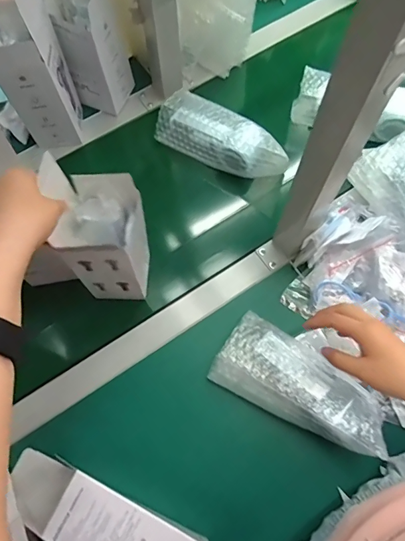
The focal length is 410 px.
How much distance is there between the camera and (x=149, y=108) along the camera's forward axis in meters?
0.694

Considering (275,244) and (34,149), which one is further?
(34,149)

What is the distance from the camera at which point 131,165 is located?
823mm

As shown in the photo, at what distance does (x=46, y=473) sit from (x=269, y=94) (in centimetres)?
82.8

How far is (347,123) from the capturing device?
344mm

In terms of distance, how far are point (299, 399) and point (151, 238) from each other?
568mm

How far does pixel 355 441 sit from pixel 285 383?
0.095 metres

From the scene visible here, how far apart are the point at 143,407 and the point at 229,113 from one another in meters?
0.443

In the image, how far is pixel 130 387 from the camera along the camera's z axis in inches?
22.60

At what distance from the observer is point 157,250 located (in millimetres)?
968

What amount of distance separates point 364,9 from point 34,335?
552 millimetres

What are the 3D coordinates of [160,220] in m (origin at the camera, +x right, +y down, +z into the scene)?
(-0.094, -0.112, 0.921)

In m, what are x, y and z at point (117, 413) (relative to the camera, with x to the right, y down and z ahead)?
(-0.116, 0.194, 0.559)

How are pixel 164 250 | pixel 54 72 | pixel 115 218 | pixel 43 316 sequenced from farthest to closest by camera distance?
pixel 164 250, pixel 43 316, pixel 54 72, pixel 115 218

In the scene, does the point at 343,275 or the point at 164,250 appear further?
the point at 164,250

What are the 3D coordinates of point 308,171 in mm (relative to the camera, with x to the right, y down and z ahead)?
(109, -101, 423)

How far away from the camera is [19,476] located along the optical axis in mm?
518

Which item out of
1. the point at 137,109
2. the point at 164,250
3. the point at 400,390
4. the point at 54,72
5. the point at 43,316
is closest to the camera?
the point at 400,390

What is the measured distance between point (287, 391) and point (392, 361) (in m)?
0.133

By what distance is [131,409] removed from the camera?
0.565 m

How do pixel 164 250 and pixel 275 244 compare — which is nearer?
pixel 275 244

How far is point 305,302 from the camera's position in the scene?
57.0cm

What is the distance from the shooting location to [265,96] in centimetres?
91.7
